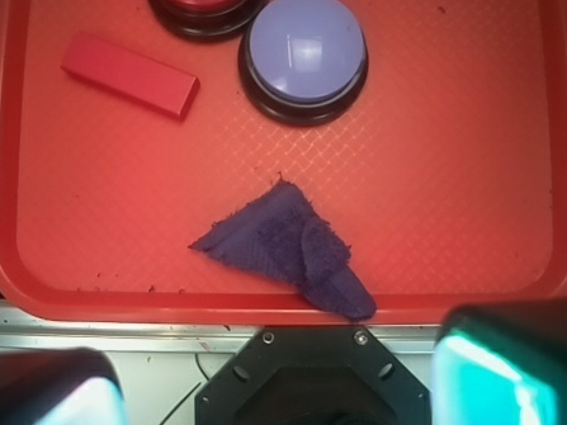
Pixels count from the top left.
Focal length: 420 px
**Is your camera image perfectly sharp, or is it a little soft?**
The image is a little soft, though the main objects are still easy to make out.

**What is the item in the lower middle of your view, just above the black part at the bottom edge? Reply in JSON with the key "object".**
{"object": "crumpled dark purple cloth"}

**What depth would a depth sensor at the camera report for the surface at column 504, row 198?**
286 mm.

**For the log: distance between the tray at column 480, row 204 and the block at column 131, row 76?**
248 mm.

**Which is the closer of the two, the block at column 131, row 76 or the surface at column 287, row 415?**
The surface at column 287, row 415.

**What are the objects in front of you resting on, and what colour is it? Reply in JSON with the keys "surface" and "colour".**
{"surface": "tray", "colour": "red"}

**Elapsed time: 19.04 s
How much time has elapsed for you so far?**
The elapsed time is 19.04 s.

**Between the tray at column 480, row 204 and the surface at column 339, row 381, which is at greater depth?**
The tray at column 480, row 204.

